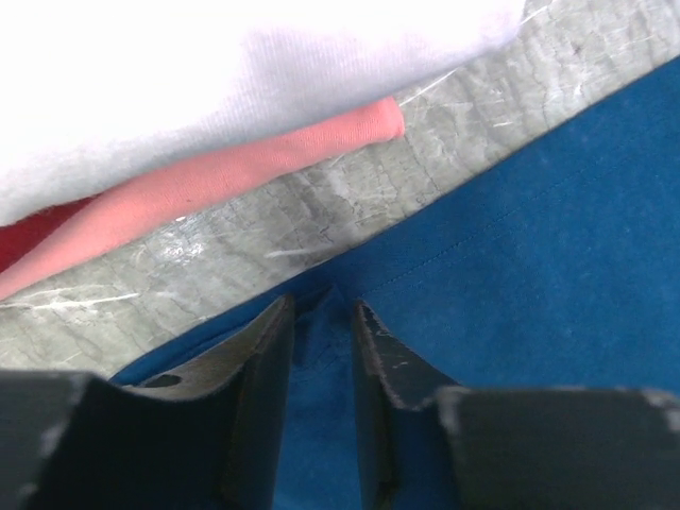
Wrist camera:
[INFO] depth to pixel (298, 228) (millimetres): 150
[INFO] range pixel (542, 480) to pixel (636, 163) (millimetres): 170
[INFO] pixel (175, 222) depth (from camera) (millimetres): 143
